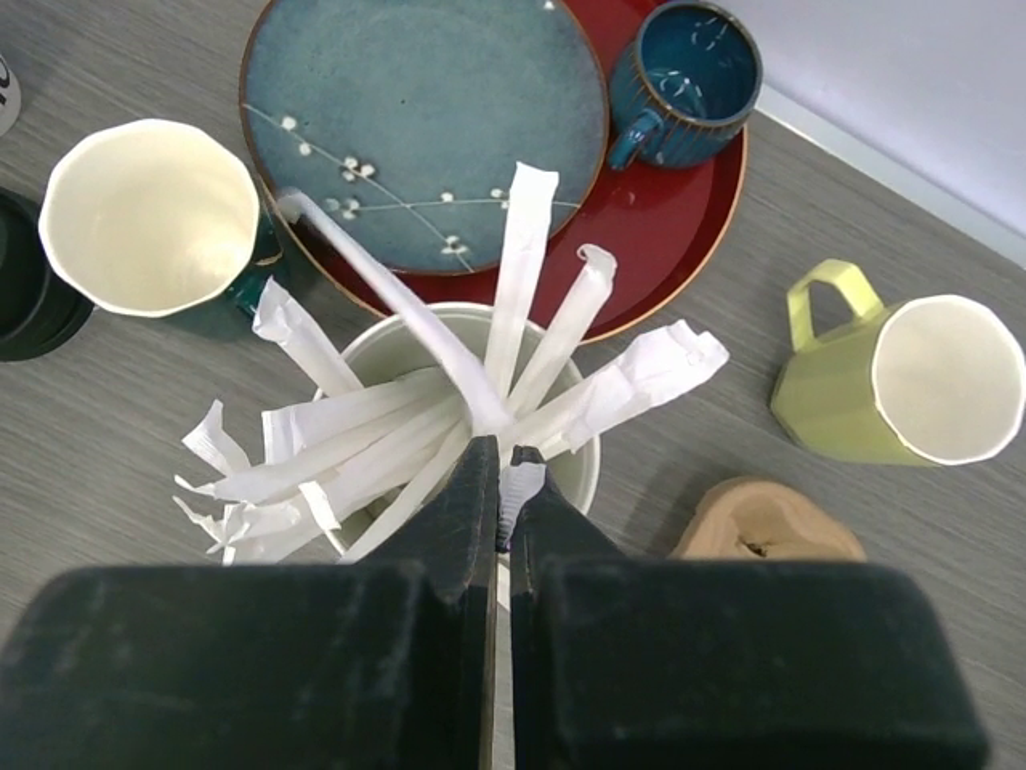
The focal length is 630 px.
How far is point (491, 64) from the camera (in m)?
0.383
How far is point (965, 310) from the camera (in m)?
0.305
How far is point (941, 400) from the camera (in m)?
0.322
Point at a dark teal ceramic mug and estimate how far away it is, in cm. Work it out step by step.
Position in the image: (685, 81)
Opposite edges: (609, 84), (759, 87)
Size in pixels = √((759 - 609)² + (87 - 84)²) = 150 px
Physical size ≈ 8.5 cm
Depth = focal length · physical size / size in pixels = 630 · 8.5 / 150 = 35.7 cm
